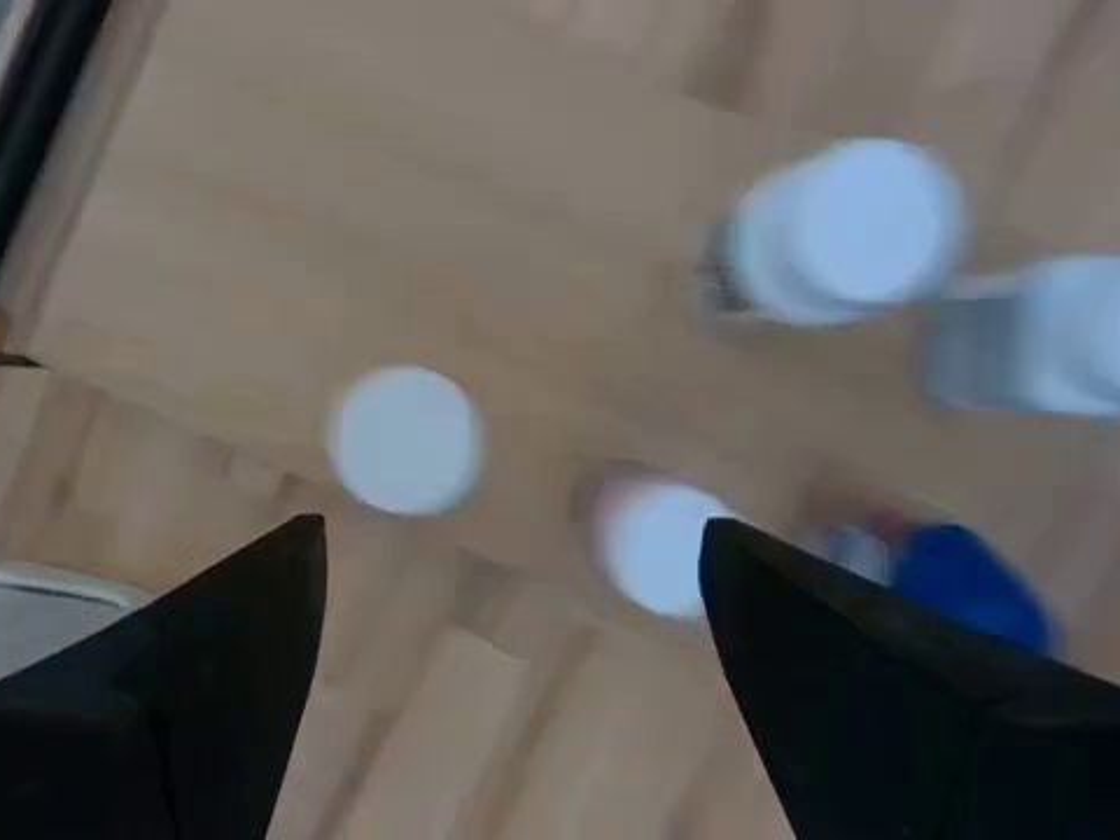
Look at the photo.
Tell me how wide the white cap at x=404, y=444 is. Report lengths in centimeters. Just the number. 4.5
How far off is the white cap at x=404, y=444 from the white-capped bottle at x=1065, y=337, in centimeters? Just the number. 19.8
